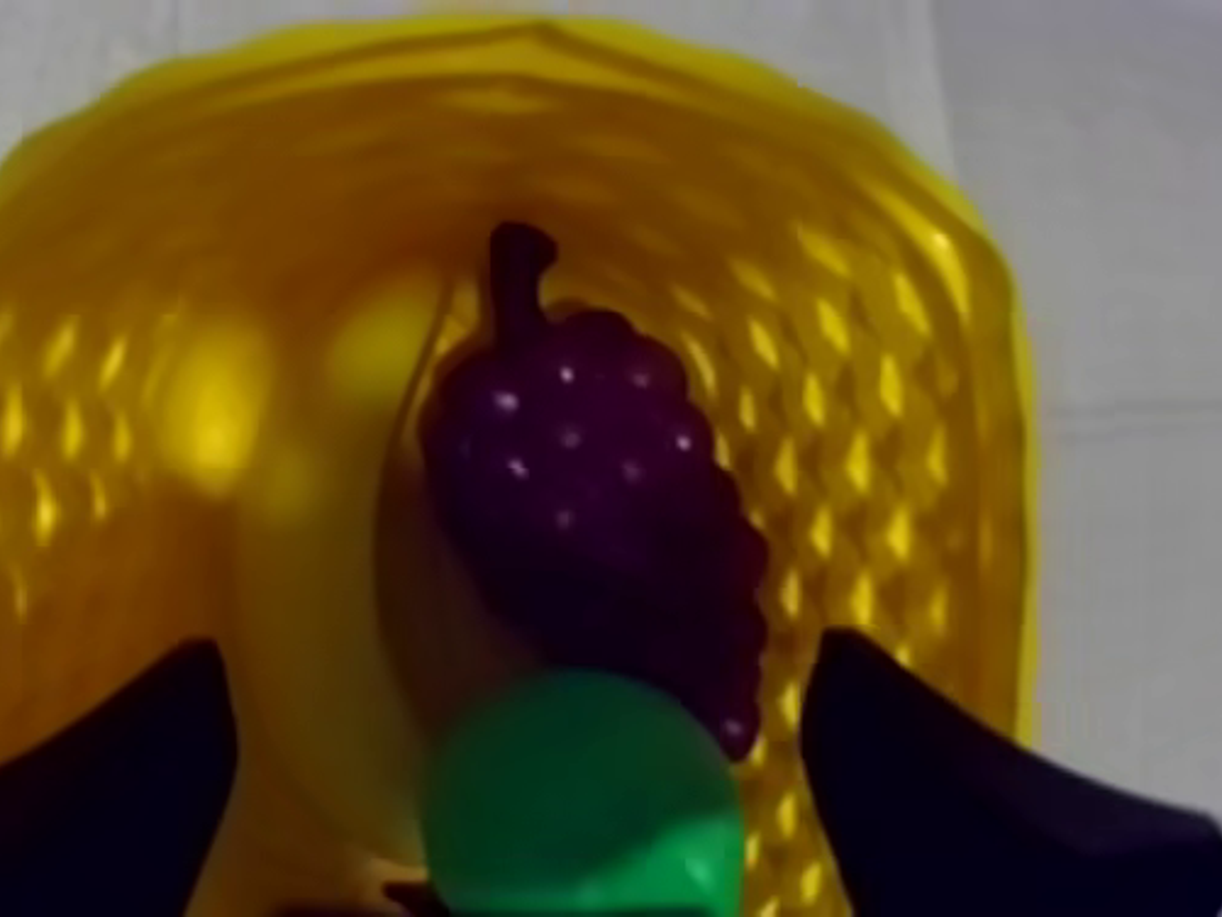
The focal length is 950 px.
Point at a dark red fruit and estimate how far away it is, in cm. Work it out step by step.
Position in the image: (611, 545)
Edge pixels: (468, 562), (710, 450)
Span in the image = √((710 - 468)² + (562 - 450)²) = 267 px
True span ≈ 5.5 cm
Distance = focal length · true span / span in the image = 950 · 5.5 / 267 = 19.6 cm
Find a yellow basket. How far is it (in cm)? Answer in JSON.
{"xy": [196, 293], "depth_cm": 16.8}
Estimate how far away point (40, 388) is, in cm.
13.8
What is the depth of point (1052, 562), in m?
0.28
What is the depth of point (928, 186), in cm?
14.9
